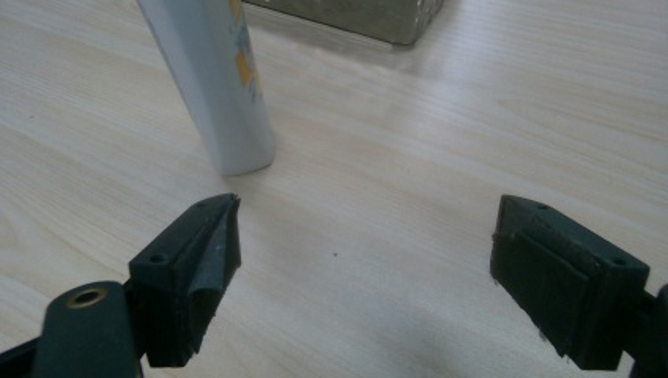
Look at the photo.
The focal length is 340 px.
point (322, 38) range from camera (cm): 24.5
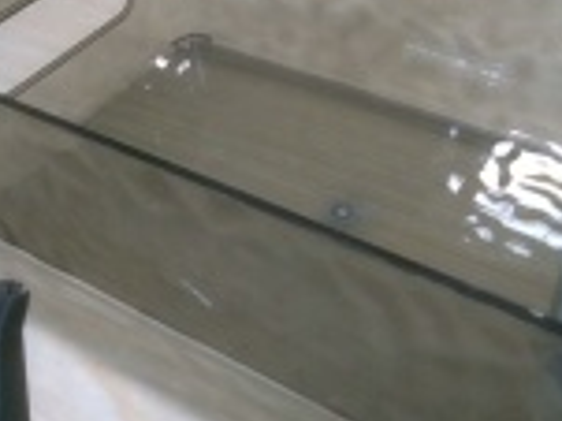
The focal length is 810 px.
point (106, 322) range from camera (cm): 26.8
